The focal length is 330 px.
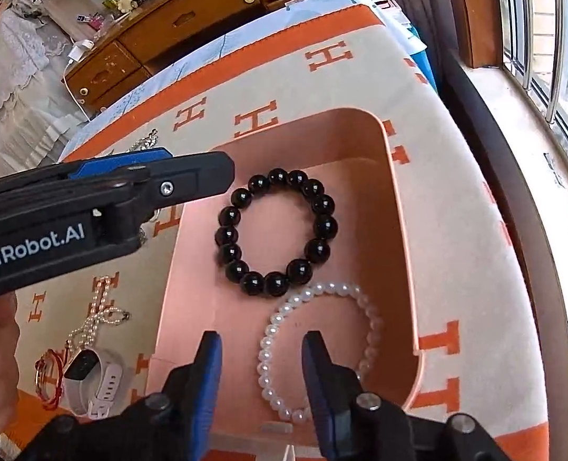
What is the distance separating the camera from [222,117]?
0.32 meters

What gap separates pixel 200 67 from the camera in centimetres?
42.0

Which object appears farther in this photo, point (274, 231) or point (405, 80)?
point (405, 80)

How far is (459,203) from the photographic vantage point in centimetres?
16.9

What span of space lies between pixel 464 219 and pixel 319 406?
13.6cm

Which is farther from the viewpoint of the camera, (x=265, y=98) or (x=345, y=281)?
(x=265, y=98)

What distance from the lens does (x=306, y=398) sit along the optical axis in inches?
5.83

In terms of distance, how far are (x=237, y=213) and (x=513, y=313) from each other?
18.4 centimetres

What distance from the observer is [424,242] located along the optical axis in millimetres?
168

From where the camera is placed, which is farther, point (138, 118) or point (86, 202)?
point (138, 118)

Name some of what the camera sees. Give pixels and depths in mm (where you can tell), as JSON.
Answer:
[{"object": "shallow pink tray", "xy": [375, 231], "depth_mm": 179}, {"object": "white pearl bead bracelet", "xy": [266, 355]}]

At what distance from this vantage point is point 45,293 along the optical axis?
33.4cm

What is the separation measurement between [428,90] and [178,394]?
0.26m

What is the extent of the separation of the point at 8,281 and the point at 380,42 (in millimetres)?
341

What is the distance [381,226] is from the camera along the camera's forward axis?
0.586 ft

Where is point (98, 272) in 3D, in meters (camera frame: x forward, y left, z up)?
(0.289, 0.189, -0.041)

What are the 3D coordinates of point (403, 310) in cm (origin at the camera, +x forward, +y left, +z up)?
(14.9, -6.0, -3.8)

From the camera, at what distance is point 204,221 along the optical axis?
0.691 feet
